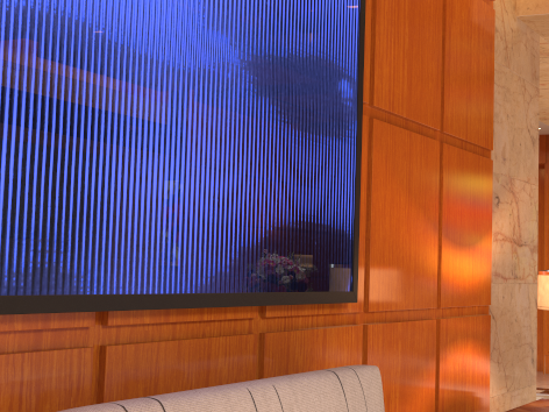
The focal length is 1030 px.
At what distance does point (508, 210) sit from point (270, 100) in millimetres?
2920

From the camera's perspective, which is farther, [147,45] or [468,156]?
[468,156]

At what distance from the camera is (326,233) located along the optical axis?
11.6ft

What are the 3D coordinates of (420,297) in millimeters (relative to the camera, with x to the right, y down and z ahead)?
(629, 392, 4459)

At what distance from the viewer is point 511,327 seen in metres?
5.80

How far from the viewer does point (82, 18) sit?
94.7 inches

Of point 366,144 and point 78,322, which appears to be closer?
point 78,322

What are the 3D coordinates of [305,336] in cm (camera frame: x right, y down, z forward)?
(10, 44, 352)

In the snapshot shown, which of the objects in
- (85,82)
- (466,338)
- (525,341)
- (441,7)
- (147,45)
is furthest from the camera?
(525,341)

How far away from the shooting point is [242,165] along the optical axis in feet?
10.0

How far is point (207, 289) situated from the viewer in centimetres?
289

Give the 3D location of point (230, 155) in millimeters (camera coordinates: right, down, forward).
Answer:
(-127, -148, 2994)

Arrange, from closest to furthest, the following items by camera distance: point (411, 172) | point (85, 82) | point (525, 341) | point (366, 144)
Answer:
1. point (85, 82)
2. point (366, 144)
3. point (411, 172)
4. point (525, 341)

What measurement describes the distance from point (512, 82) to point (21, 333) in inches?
162

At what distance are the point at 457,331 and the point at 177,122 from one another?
99.8 inches

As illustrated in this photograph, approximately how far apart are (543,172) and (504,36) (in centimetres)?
827

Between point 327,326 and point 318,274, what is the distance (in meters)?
0.31

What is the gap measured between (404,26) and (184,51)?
1.74 meters

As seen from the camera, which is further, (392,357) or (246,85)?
(392,357)

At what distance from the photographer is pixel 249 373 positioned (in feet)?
10.5

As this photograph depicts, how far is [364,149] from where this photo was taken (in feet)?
12.9

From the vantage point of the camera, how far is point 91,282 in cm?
245

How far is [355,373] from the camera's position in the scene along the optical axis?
3288 mm
